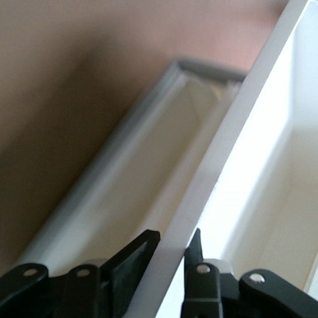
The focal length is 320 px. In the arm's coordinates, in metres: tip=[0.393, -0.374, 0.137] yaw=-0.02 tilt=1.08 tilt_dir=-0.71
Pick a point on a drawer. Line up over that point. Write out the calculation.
Drawer: pixel (285, 154)
Spot straight below the gripper: (7, 139)
Error right in the picture ≈ 0.163 m
Error up in the picture ≈ -0.064 m
Picture right, in the arm's axes = (cos(yaw), sin(yaw)) = (cos(-0.02), sin(-0.02)) = (1.000, -0.020)
Picture up, in the arm's axes = (-sin(yaw), cos(yaw)) = (0.020, 1.000)
Move = error right * picture right + error up * picture up = 0.163 * (1.000, -0.020) + (-0.064) * (0.020, 1.000) = (0.162, -0.067) m
Goal = tip + move = (0.393, -0.374) + (0.162, -0.067) = (0.555, -0.441) m
Length of the move = sqrt(0.162^2 + (-0.067)^2) = 0.175 m
Lined up before moving (within 0.02 m)? 0.175 >= 0.02, so no
